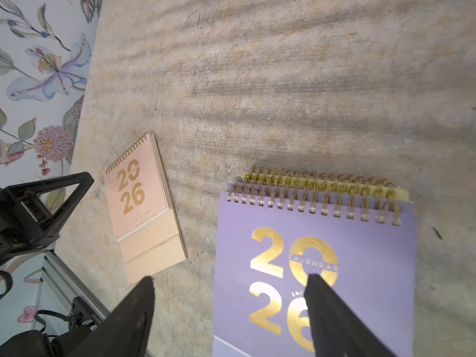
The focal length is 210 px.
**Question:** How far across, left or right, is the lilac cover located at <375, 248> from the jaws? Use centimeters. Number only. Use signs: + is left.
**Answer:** -9.9

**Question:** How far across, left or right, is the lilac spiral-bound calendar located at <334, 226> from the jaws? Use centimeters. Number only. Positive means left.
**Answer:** -7.8

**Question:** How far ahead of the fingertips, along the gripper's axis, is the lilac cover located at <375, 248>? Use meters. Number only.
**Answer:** 0.042

